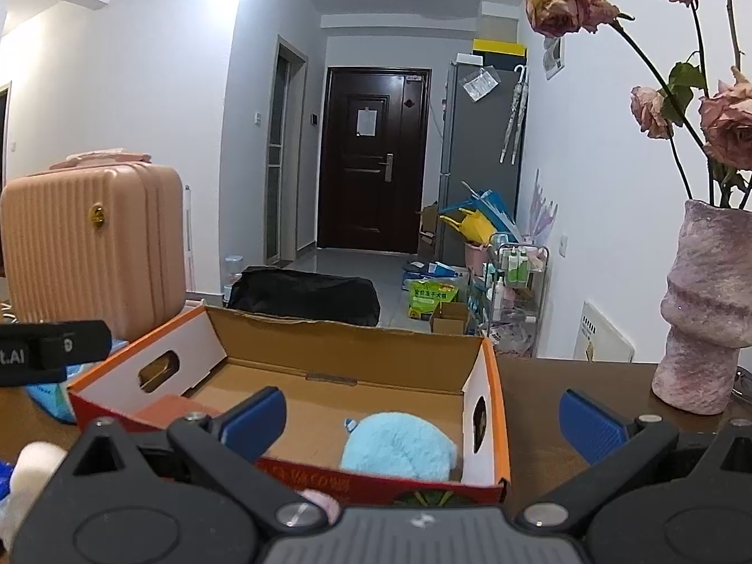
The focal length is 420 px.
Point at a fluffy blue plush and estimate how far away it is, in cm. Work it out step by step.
Position in the image: (398, 453)
Edge pixels: (346, 439), (457, 451)
Apparent size = √((457 − 346)² + (451 − 439)²) = 112 px
Real size ≈ 8.4 cm
Depth = focal length × real size ÷ apparent size = 420 × 8.4 ÷ 112 = 31.5 cm
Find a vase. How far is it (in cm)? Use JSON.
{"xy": [712, 320], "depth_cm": 37.3}
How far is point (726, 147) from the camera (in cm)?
24.3
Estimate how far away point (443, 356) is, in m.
0.435
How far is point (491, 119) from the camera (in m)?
2.734
